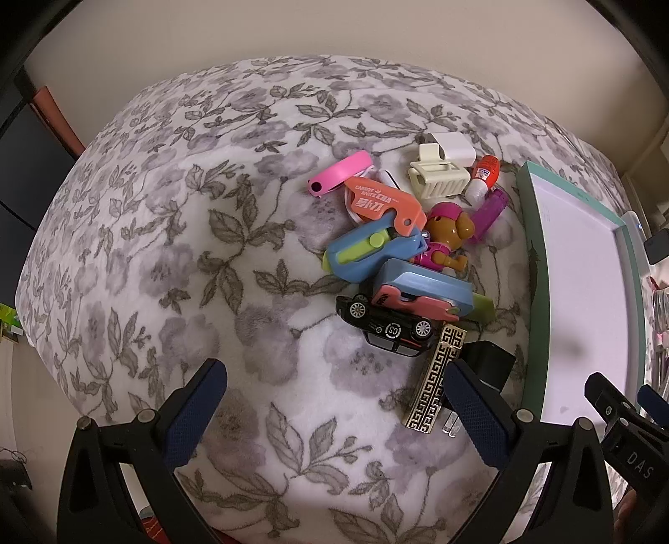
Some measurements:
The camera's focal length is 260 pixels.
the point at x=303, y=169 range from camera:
24.1 centimeters
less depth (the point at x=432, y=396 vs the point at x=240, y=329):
the point at x=432, y=396
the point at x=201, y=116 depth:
30.0 centimeters
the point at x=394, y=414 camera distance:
16.7 centimeters
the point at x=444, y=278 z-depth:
15.5 centimeters
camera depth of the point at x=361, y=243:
18.3 centimeters
